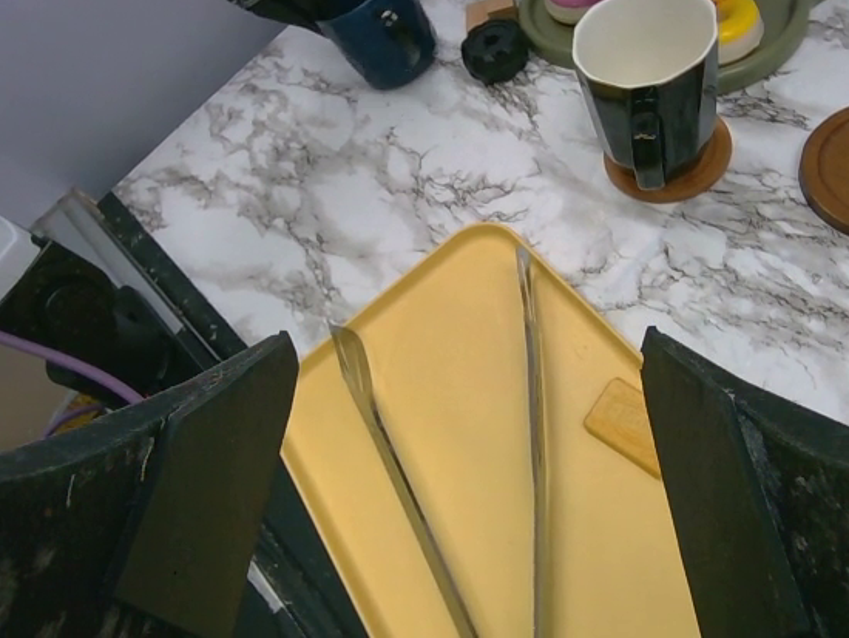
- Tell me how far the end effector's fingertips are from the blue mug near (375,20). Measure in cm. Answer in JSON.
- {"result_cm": 43.5}
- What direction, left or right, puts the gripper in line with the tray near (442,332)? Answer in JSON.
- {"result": "left"}
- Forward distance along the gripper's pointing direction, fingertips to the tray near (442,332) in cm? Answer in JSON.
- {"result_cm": 16.1}
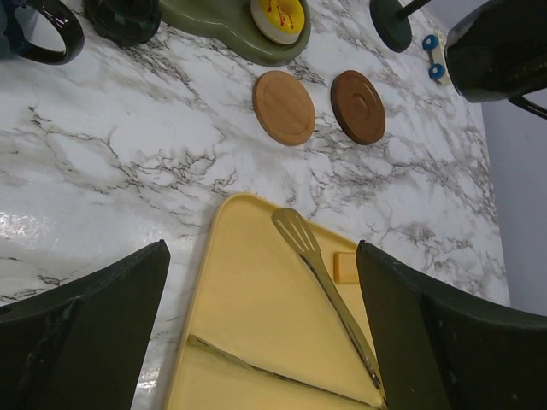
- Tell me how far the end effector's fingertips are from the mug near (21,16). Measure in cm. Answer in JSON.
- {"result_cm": 20.9}
